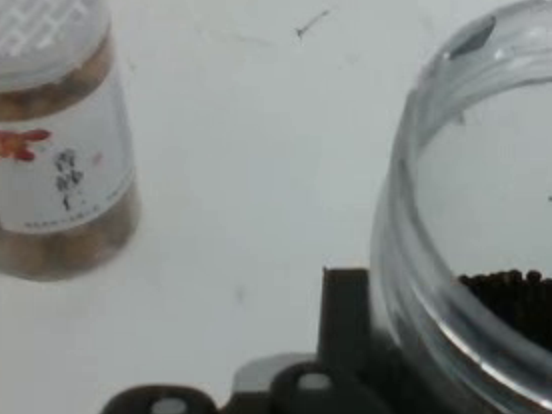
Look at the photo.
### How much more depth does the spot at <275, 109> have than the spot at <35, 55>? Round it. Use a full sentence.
In this image, the spot at <275, 109> is behind the spot at <35, 55> by roughly 14 cm.

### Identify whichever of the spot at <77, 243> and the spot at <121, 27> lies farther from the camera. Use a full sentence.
When the spot at <77, 243> and the spot at <121, 27> are compared by camera distance, the farther is the spot at <121, 27>.

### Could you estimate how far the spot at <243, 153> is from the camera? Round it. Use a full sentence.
The range from the camera to the spot at <243, 153> is 50 cm.

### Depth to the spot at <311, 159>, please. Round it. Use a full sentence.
The spot at <311, 159> has a depth from the camera of 50 cm.

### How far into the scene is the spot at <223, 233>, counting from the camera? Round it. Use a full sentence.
The distance from the camera to the spot at <223, 233> is 47 cm.

